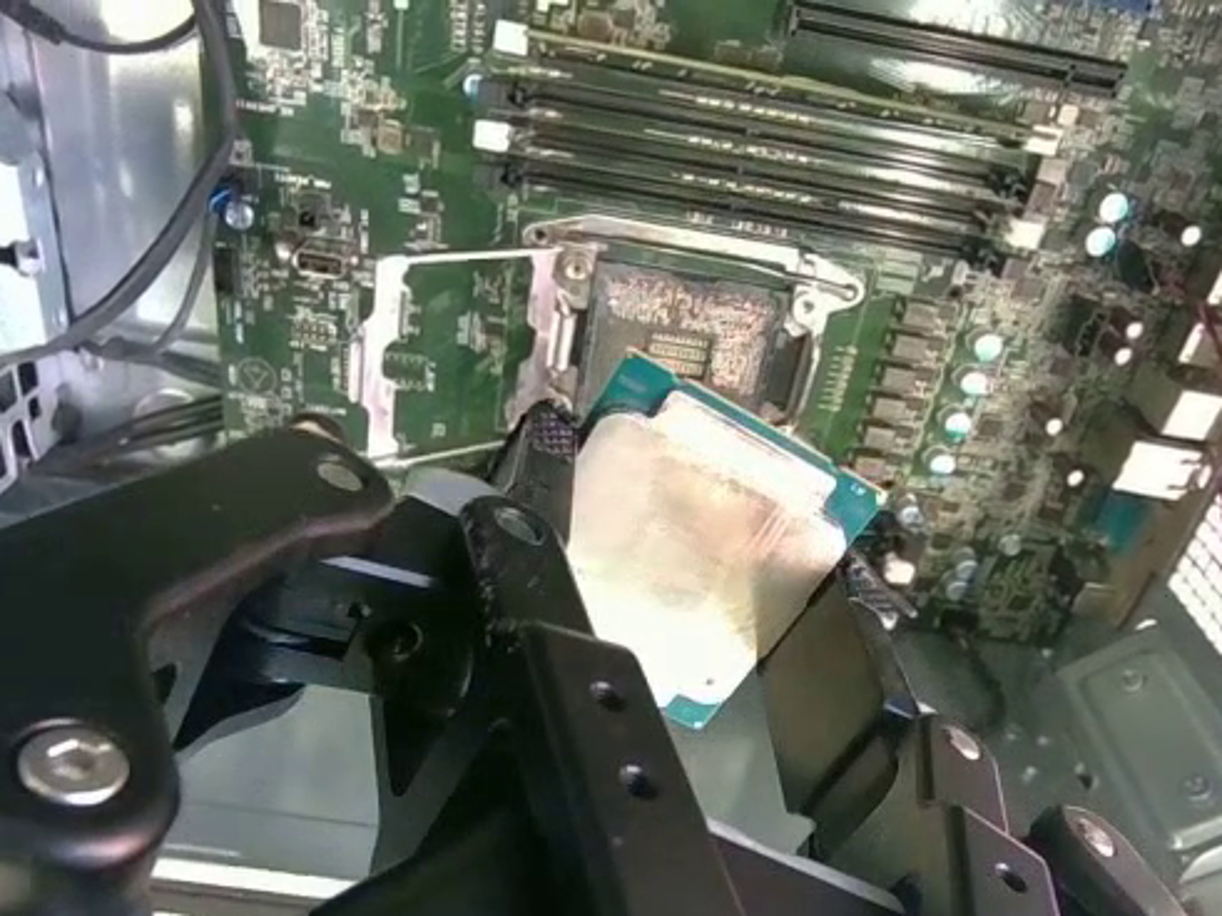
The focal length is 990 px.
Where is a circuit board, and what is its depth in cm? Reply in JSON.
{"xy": [834, 210], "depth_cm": 28.2}
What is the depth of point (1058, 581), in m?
0.345
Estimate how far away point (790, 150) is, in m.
0.272
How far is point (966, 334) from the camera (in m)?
0.303
